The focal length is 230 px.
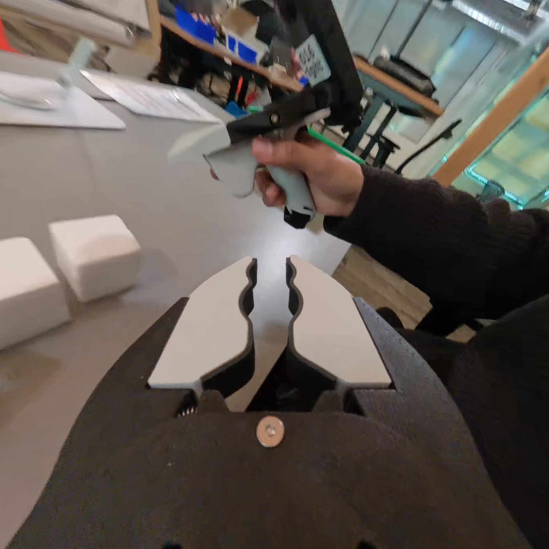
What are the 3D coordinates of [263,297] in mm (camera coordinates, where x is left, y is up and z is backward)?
(14, -28, -288)

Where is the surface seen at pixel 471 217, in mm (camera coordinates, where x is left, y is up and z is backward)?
(-206, 60, -242)

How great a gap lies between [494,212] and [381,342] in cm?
28.5

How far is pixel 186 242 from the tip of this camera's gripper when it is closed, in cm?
19.3

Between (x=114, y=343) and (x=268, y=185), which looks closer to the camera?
(x=114, y=343)

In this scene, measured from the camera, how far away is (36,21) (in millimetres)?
273

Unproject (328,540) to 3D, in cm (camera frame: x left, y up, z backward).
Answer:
(-0.9, -4.3, -3.7)

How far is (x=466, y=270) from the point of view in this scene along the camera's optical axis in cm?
26.1

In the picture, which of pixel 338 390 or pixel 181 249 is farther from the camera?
pixel 181 249

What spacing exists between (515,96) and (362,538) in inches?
125.08

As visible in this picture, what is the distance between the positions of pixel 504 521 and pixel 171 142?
0.59 meters

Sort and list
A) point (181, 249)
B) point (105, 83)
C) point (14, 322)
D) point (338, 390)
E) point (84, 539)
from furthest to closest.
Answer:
point (105, 83), point (181, 249), point (14, 322), point (338, 390), point (84, 539)

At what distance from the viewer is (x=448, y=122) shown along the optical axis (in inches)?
180.41

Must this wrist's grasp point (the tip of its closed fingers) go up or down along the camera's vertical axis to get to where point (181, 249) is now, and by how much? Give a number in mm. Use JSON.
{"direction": "up", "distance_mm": 22}

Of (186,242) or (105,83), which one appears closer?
(186,242)

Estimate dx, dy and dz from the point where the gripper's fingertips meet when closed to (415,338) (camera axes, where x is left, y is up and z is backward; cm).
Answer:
(-18.0, -9.0, -14.6)

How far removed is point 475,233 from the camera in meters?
0.24

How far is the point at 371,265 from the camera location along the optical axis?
209.9cm

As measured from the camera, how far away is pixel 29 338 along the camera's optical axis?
0.17 metres

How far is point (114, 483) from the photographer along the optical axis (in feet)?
0.14

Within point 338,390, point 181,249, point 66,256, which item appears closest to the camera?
point 338,390

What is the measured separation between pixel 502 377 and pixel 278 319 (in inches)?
7.99

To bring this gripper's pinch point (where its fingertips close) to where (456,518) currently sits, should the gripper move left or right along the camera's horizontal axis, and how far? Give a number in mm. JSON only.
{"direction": "right", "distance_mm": 32}

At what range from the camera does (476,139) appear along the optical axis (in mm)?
2159

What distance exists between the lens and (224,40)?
2.28m

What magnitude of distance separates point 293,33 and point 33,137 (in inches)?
14.38

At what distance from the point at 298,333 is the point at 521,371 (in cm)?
21.9
